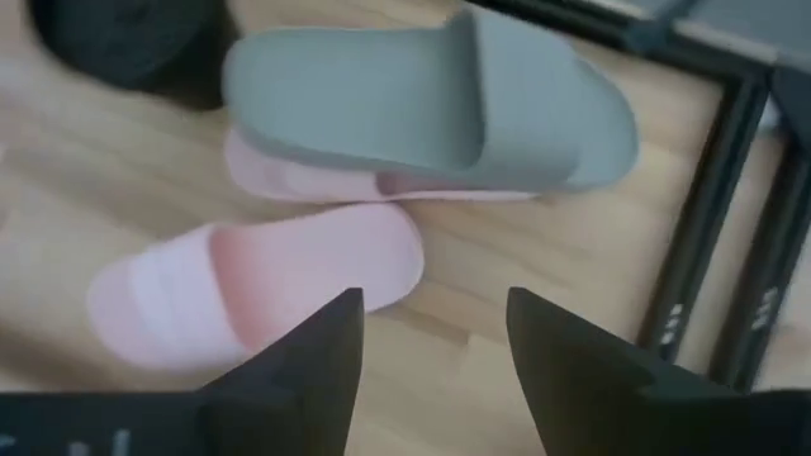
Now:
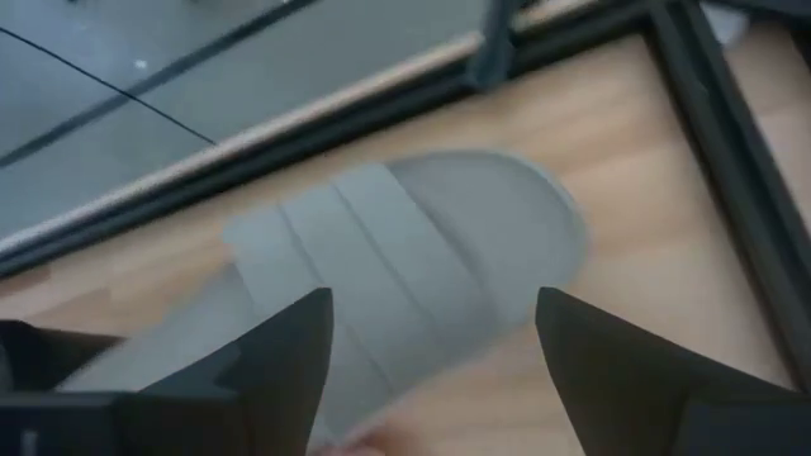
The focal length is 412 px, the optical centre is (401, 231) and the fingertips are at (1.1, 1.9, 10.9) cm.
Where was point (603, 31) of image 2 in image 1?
[712, 69]
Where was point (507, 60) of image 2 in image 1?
[654, 44]
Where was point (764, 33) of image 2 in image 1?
[777, 138]
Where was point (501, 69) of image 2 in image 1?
[646, 46]
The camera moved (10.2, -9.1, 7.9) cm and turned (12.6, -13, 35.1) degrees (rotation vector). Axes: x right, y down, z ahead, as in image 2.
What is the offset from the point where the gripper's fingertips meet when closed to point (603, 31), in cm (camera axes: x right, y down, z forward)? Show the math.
Match in image 1: (712, 69)
Lens distortion: small
Without the rotation = (712, 69) rotated by (-12.6, 13, -35.1) degrees = (688, -39)
Parallax in x = 688 − 603 = 85 px
Pixels from centre = 688 − 401 = 287 px
Depth = (focal length × move right − pixels from centre × move ahead) / parallax = (412 × 10.2 − 287 × 7.9) / 85 = (4202.4 − 2267.3) / 85 = 1935.1 / 85 = 22.8 cm
Right of the camera ≈ 11.3 cm
Down from the camera ≈ -11.2 cm
Offset = (right, down, depth) − fingertips = (11.3, -11.2, 22.8) − (1.1, 1.9, 10.9) = (10.2, -13.1, 11.9) cm
Would closing now pinch that exact spot? no
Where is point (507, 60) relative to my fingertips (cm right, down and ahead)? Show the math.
Match in image 1: (654, 44)
Lens distortion: small
Without the rotation = (654, 44) rotated by (-12.6, 13, -35.1) degrees = (617, -14)
Parallax in x = 617 − 507 = 110 px
Pixels from centre = 617 − 401 = 216 px
Depth = (focal length × move right − pixels from centre × move ahead) / parallax = (412 × 10.2 − 216 × 7.9) / 110 = (4202.4 − 1706.4) / 110 = 2496 / 110 = 22.7 cm
Right of the camera = (x − centre x) × depth / focal length = (507 − 401) × 22.7 / 412 = 5.8 cm
Down from the camera = (y − centre y) × depth / focal length = (60 − 231) × 22.7 / 412 = -9.4 cm
Offset = (right, down, depth) − fingertips = (5.8, -9.4, 22.7) − (1.1, 1.9, 10.9) = (4.7, -11.3, 11.8) cm
Would closing now pinch that exact spot? no
